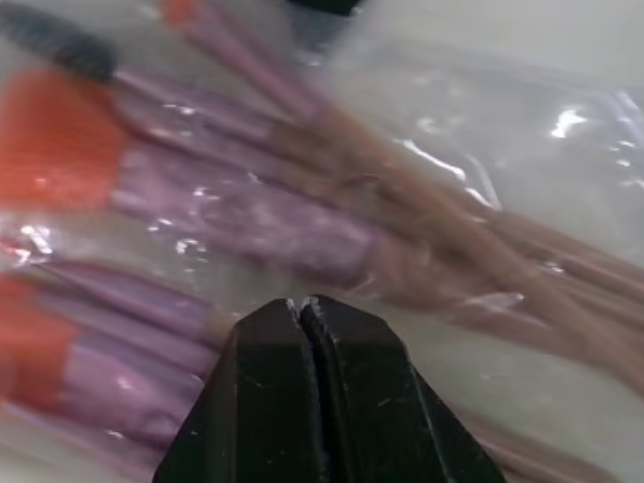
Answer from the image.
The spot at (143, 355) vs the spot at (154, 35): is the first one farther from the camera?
Nope
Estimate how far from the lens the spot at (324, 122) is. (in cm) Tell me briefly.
In camera coordinates, the spot at (324, 122) has a depth of 11.4 centimeters.
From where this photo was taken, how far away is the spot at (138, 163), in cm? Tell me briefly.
Looking through the camera, the spot at (138, 163) is about 10.6 centimeters away.
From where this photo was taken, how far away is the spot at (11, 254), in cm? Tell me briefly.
In camera coordinates, the spot at (11, 254) has a depth of 10.3 centimeters.
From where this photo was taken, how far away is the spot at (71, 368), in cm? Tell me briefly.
The range from the camera to the spot at (71, 368) is 9.5 centimeters.
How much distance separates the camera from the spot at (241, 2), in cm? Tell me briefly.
The estimated depth of the spot at (241, 2) from the camera is 12.2 centimeters.
